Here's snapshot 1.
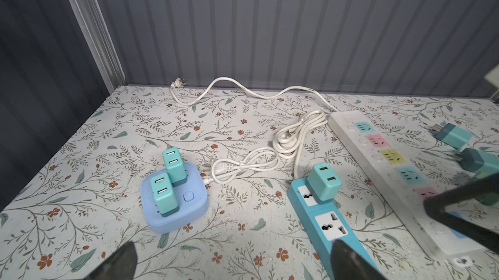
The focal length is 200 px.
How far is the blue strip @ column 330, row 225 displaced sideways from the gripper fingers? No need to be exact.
It's 14 centimetres right.
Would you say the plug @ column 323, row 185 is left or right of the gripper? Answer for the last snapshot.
It's right for the plug @ column 323, row 185.
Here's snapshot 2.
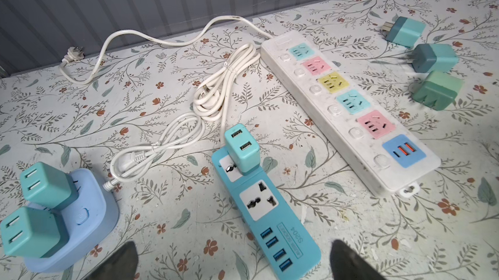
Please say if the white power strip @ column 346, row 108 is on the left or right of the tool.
The answer is right.
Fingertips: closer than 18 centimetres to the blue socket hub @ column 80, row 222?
no
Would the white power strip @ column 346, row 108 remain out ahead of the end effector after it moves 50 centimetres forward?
no
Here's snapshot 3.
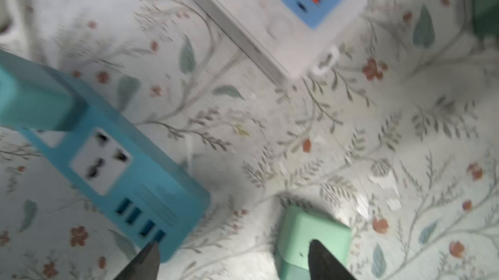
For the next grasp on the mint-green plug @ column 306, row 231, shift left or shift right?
Should be right.
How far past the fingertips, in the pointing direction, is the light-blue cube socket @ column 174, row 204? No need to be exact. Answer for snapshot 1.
Something like 15 centimetres.
